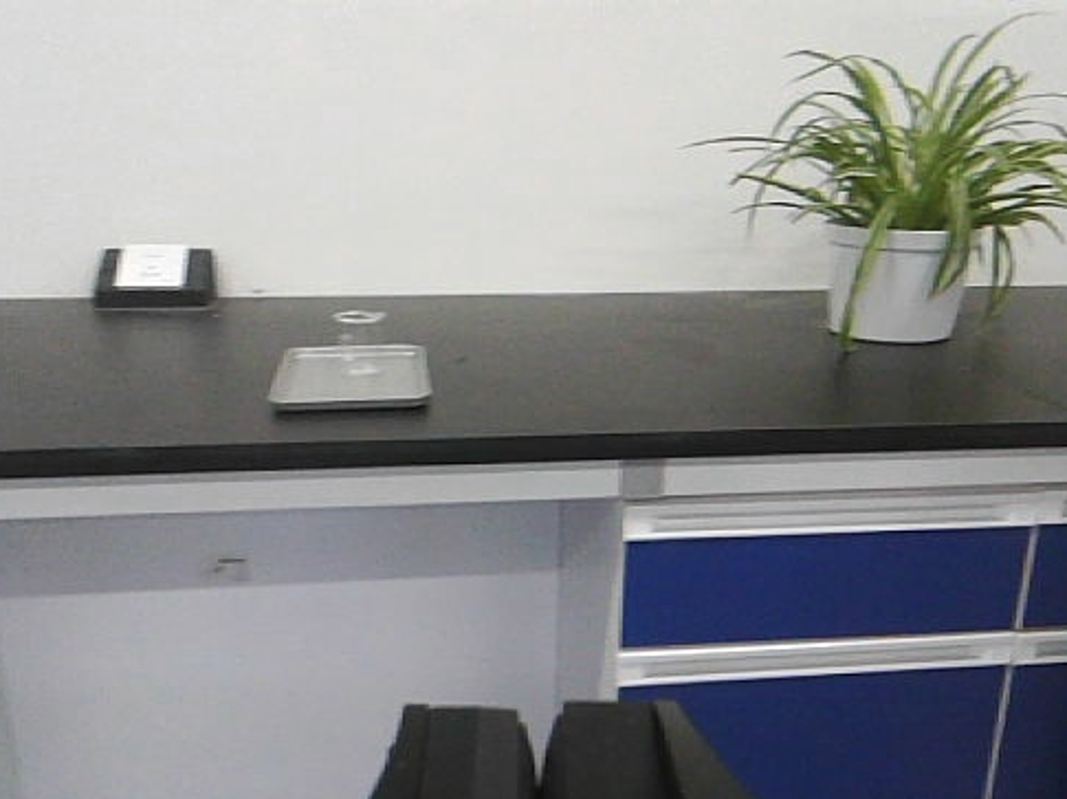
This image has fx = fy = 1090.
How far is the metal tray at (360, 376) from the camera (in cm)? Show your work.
Real size ~ 15.1 cm
Edges: (273, 379), (427, 375)
Size in the image = sqrt((427 - 273)**2 + (379 - 375)**2) = 154 px
Distance = focal length * real size / size in the image = 1090 * 15.1 / 154 = 106.9 cm
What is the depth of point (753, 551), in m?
1.02
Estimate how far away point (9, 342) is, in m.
1.26
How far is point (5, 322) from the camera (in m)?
1.37
